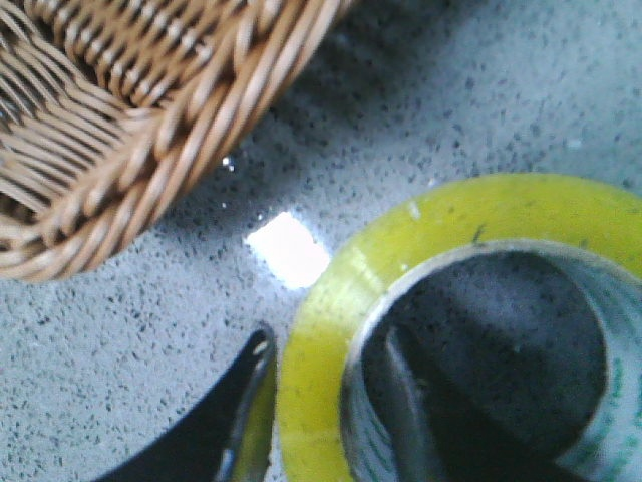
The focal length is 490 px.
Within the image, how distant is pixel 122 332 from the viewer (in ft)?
0.578

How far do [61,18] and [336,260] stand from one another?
129mm

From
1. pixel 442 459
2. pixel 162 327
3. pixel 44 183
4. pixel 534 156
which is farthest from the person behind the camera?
pixel 162 327

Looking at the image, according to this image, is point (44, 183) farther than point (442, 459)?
Yes

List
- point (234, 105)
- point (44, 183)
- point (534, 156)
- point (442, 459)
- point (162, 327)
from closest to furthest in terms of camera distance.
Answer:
point (442, 459), point (234, 105), point (44, 183), point (534, 156), point (162, 327)

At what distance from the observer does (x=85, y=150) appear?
0.455 ft

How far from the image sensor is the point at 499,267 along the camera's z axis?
156 millimetres

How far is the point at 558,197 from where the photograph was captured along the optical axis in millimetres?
100

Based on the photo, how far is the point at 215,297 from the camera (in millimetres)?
171

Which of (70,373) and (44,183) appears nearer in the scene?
(44,183)

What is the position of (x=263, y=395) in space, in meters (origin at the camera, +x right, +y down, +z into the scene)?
(-0.011, 0.031, 0.092)

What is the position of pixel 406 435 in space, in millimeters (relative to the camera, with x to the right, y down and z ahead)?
(14, 36, 86)

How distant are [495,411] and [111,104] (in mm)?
156

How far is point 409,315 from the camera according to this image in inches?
6.30

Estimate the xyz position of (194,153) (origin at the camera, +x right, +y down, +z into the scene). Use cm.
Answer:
(-2.7, -1.6, 10.1)

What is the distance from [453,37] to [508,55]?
18mm

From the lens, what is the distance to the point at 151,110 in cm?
15.5

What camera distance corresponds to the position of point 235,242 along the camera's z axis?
16.9 cm

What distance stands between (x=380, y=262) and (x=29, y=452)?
165 mm

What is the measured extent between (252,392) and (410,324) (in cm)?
8.4

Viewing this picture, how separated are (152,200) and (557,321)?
12.4 cm

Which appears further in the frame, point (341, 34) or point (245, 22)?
point (341, 34)

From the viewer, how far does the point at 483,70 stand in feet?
0.508
